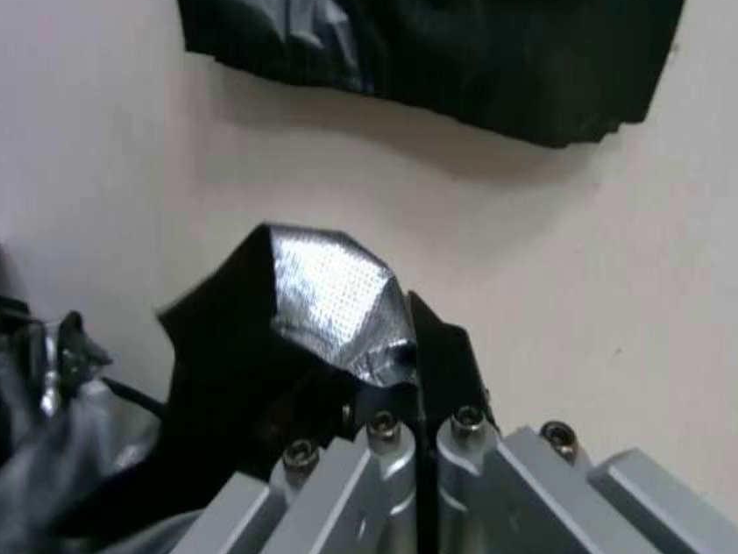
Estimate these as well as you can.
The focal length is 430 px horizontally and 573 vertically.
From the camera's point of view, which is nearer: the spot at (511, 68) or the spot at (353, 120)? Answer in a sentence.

The spot at (511, 68) is nearer.

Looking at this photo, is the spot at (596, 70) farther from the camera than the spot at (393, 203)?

No.

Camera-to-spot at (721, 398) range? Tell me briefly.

Roughly 36.6 cm from the viewpoint.

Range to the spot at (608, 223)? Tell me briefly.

Depth: 34.5 cm.

